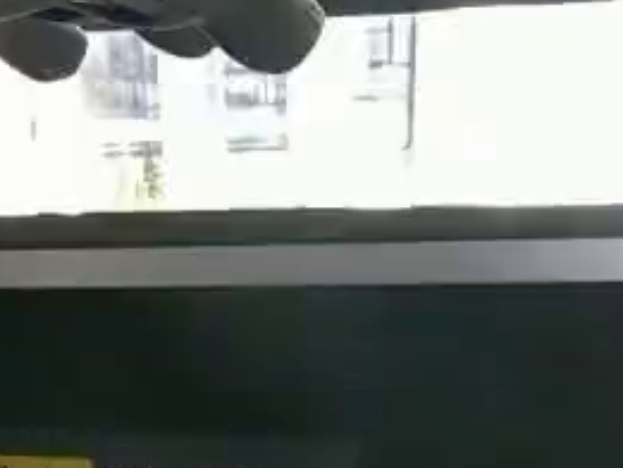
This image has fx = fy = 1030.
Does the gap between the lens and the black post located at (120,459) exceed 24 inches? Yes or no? no
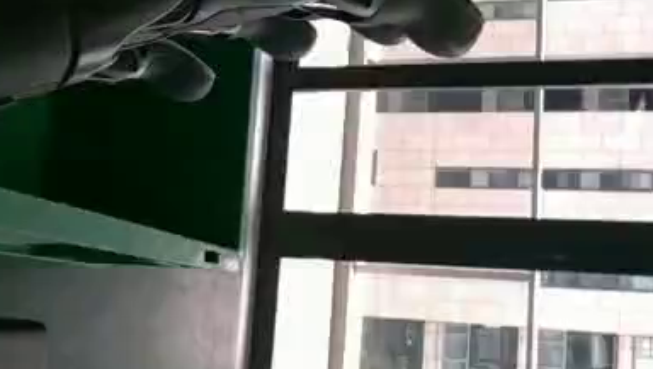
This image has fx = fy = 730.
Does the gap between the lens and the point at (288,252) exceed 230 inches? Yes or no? no
